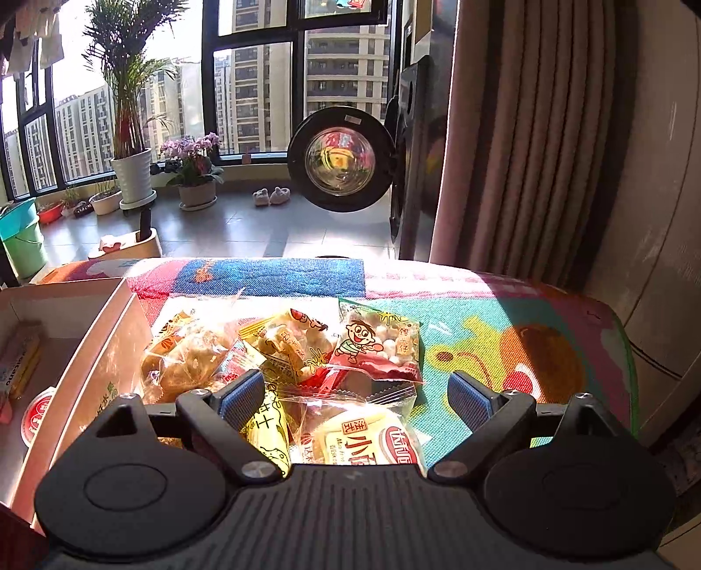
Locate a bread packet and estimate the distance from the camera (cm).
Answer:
(368, 438), 15.2 cm

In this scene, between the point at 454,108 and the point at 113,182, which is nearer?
the point at 454,108

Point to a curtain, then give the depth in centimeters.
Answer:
(525, 153), 41.3 centimeters

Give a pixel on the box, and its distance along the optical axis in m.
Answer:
(88, 350), 0.156 m

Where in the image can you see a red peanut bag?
[378,346]

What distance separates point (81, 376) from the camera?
144 mm

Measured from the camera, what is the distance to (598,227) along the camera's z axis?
18.29 inches

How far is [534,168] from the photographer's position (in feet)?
1.383

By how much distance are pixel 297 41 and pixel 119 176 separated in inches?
61.73

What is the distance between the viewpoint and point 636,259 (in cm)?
36.5

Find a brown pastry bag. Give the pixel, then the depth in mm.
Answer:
(189, 355), 182 mm

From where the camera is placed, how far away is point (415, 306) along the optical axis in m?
0.295

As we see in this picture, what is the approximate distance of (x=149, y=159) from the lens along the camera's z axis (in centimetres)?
192.7

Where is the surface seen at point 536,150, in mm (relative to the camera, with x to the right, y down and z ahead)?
(272, -221, 405)

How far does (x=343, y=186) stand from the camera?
1.468 m

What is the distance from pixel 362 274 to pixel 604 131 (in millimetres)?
466

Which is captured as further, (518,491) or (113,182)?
(113,182)

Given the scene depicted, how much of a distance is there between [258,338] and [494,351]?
0.185 m

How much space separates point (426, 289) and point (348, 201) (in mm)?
1239

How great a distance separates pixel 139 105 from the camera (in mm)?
1719

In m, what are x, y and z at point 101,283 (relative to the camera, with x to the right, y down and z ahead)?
(-0.205, -0.011, 0.206)
